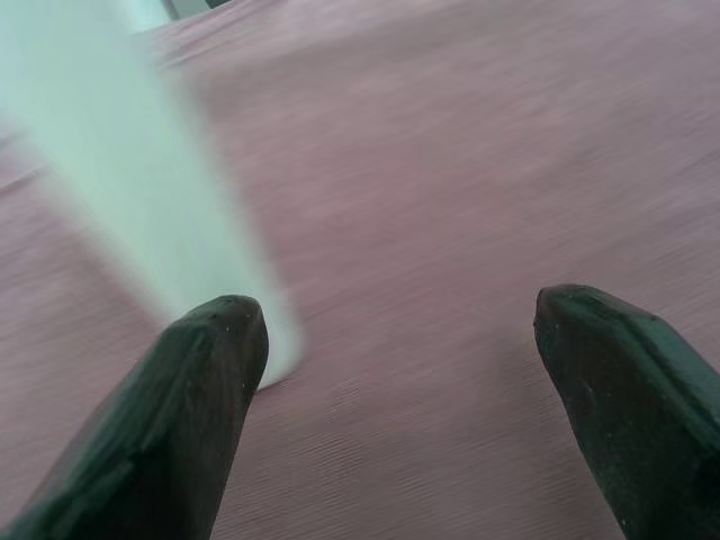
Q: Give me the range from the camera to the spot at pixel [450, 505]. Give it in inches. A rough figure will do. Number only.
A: 4
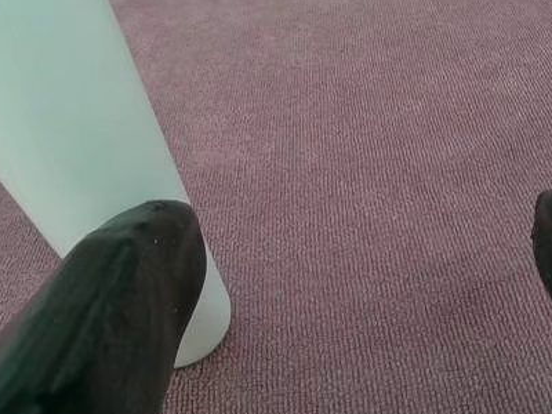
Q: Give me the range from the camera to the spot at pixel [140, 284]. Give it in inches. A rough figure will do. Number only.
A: 3
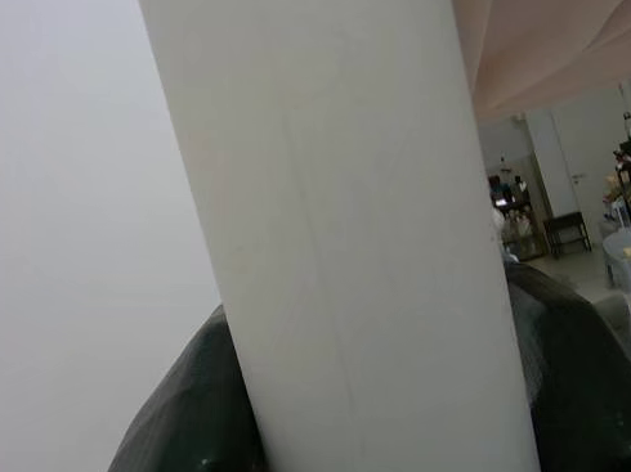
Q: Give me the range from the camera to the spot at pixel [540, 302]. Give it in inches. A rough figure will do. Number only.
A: 3
